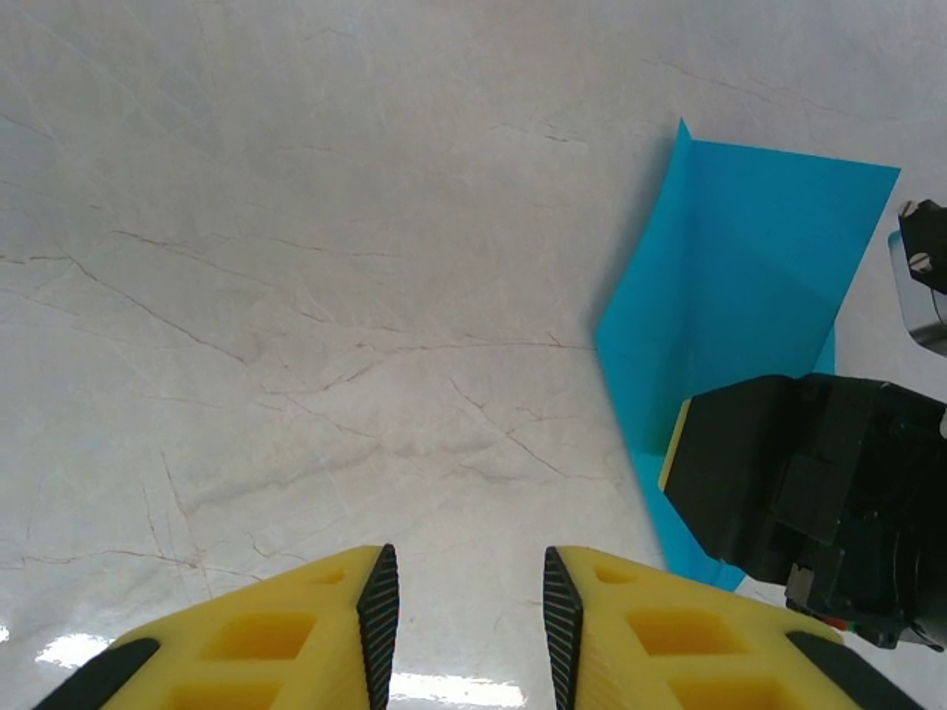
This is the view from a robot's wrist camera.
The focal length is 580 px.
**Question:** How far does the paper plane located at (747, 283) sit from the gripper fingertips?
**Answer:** about 206 millimeters

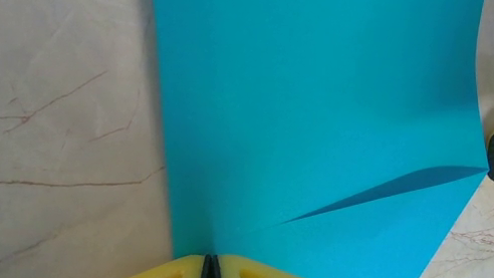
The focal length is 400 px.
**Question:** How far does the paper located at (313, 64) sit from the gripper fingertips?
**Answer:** about 55 millimeters

